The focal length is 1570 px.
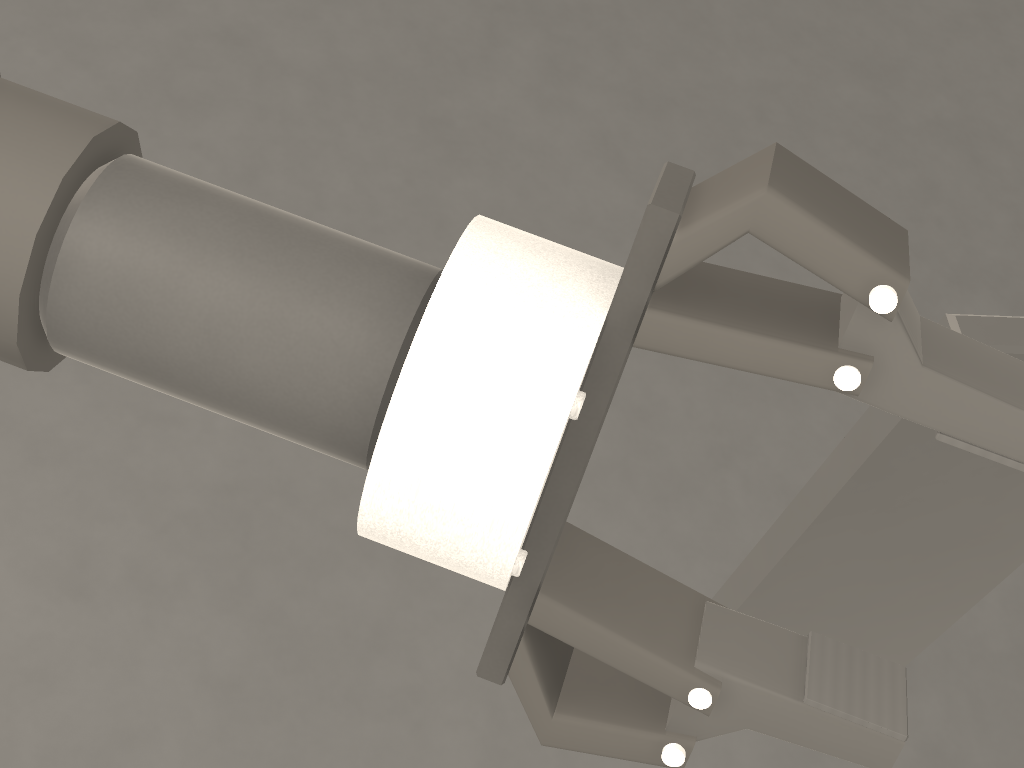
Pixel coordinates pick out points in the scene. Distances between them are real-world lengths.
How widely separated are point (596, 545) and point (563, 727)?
0.119 feet

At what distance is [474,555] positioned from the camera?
275mm

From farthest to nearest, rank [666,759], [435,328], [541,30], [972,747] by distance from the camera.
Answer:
[541,30]
[972,747]
[666,759]
[435,328]

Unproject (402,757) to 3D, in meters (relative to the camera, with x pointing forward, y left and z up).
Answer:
(1.405, 0.098, -0.334)

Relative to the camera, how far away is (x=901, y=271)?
0.255 meters

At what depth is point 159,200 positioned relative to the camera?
282 millimetres

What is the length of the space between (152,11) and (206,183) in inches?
63.90

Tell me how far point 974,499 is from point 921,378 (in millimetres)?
1040

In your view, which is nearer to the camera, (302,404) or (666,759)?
(302,404)

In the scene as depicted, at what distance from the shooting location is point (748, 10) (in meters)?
2.102

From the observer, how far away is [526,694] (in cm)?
30.4

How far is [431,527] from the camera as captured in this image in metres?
0.272

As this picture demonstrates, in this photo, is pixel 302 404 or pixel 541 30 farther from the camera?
pixel 541 30

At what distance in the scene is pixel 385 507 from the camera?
0.893ft

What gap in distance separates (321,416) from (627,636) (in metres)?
0.071

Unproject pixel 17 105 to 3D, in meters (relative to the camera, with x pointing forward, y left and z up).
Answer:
(0.284, 0.090, 0.050)

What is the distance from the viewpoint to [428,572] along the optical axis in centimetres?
151.4

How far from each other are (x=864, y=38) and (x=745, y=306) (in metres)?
1.966

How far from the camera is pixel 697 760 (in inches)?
58.18

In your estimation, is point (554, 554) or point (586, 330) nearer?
point (586, 330)

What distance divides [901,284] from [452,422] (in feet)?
0.252

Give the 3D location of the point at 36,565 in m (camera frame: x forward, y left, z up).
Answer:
(1.416, 0.429, -0.164)

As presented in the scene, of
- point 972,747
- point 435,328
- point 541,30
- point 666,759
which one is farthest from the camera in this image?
point 541,30
